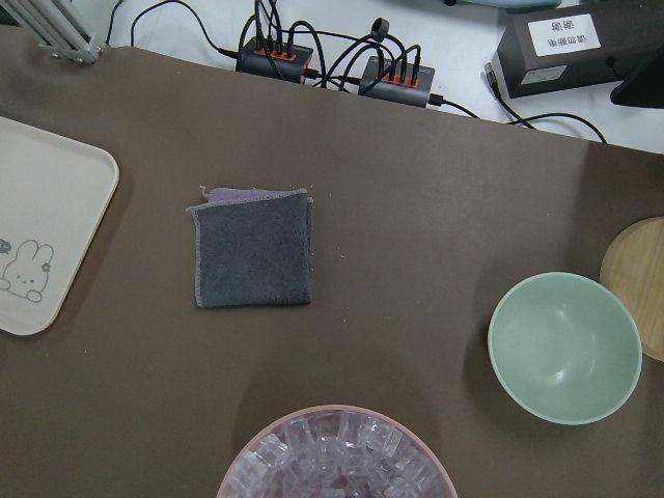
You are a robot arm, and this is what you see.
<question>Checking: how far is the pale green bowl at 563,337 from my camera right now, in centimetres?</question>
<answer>47.5 centimetres</answer>
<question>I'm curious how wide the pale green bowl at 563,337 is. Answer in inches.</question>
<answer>5.2 inches</answer>
